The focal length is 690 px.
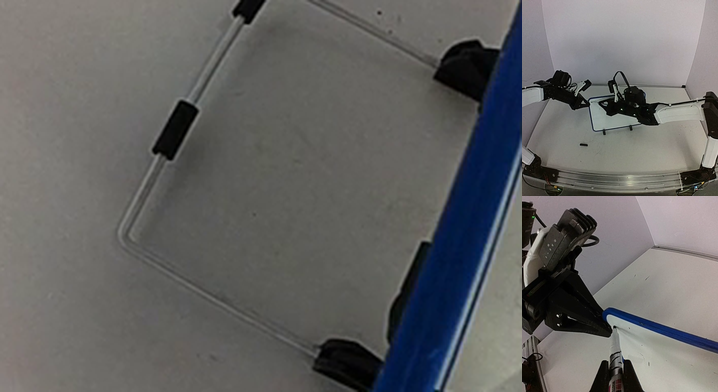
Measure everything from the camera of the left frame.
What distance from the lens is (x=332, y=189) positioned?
31.3 centimetres

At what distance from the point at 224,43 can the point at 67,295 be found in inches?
5.65

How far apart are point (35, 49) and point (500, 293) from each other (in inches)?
10.04

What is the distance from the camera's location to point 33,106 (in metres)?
0.32

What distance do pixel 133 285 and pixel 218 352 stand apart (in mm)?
46

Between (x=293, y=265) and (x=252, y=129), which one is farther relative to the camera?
(x=252, y=129)

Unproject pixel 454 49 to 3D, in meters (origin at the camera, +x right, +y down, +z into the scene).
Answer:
(0.095, -0.073, 0.328)

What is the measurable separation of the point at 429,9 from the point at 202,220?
168mm

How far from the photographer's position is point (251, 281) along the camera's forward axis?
11.65 inches

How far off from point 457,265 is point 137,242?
0.788 feet

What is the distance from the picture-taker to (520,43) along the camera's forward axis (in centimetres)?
8.3

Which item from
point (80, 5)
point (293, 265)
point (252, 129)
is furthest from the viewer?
point (80, 5)

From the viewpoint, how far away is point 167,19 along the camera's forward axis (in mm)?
344

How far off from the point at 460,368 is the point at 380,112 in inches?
5.00

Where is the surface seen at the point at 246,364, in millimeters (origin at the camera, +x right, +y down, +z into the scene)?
(-7, 70, 283)

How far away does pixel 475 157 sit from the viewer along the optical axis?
7.8 cm

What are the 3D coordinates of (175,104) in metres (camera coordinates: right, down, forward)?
(-0.041, -0.043, 0.326)

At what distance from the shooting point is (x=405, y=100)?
333 mm

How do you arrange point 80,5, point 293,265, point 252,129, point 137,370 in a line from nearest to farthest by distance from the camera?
point 137,370
point 293,265
point 252,129
point 80,5

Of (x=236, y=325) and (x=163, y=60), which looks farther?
(x=163, y=60)

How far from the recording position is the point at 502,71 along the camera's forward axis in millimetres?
82

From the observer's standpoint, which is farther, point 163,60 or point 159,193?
point 163,60

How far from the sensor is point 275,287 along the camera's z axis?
295 mm
